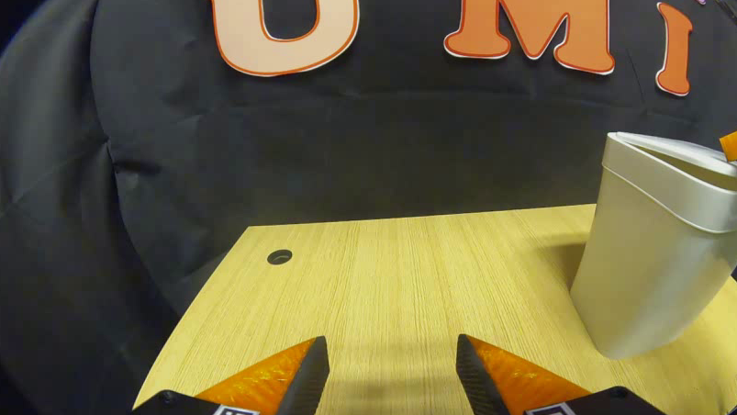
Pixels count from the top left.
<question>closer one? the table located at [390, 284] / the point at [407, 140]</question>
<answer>table located at [390, 284]</answer>
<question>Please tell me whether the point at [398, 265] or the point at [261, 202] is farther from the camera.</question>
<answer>point at [261, 202]</answer>
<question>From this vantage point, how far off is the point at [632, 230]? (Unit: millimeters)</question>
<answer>215</answer>
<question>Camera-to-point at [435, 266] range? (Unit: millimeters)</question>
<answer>485</answer>
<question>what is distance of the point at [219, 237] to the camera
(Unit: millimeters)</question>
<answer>648</answer>
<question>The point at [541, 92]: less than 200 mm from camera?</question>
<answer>nope</answer>
